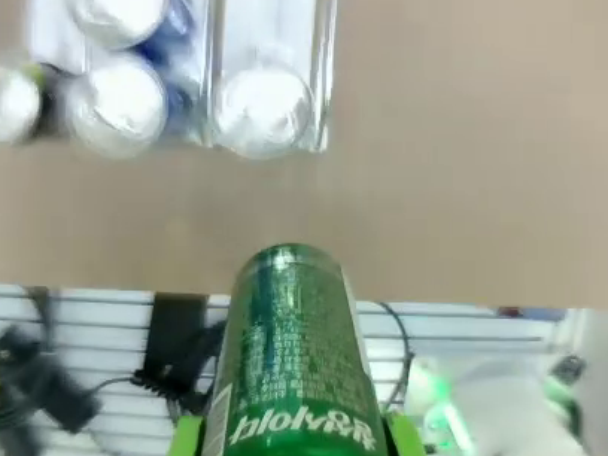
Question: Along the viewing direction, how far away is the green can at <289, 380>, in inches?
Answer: Approximately 5.0 inches.

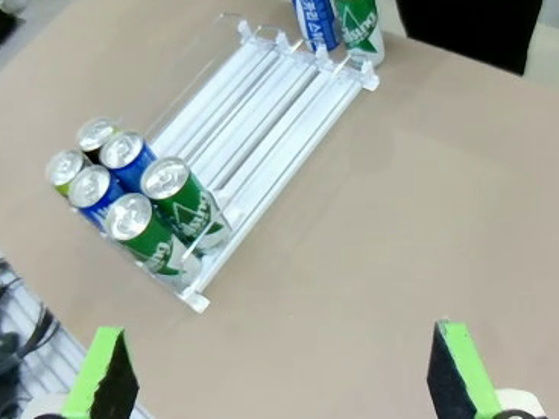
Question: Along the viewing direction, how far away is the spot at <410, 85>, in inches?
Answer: Approximately 27.6 inches.

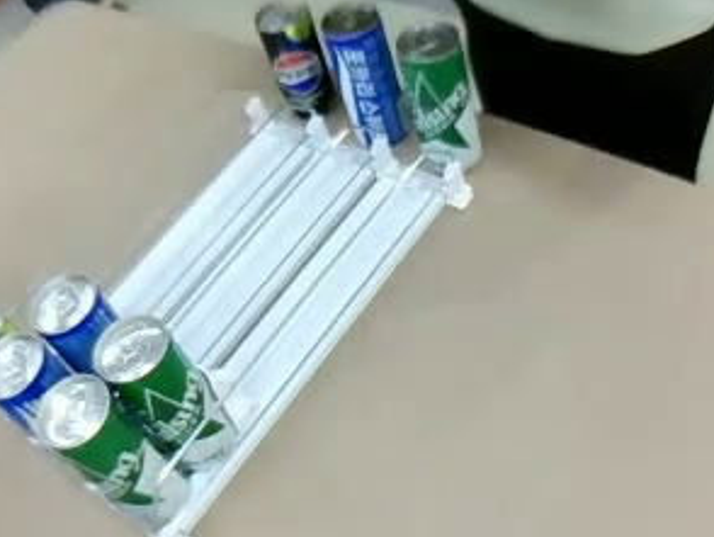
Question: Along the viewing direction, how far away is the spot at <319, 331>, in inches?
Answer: Approximately 27.0 inches.

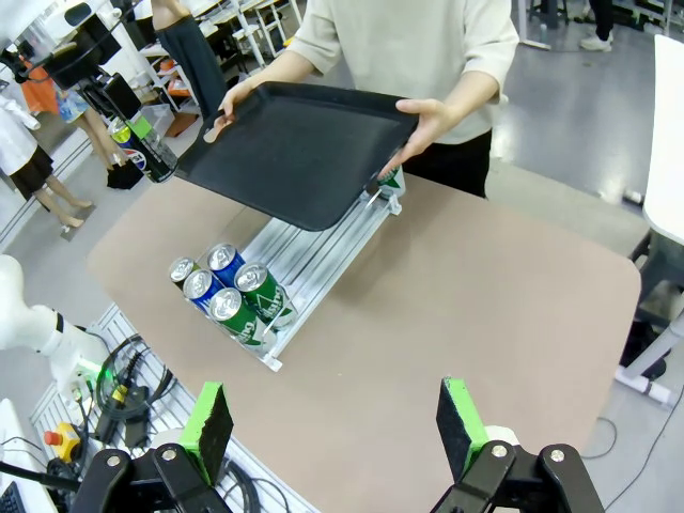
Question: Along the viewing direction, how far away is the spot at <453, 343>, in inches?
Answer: Approximately 22.1 inches.

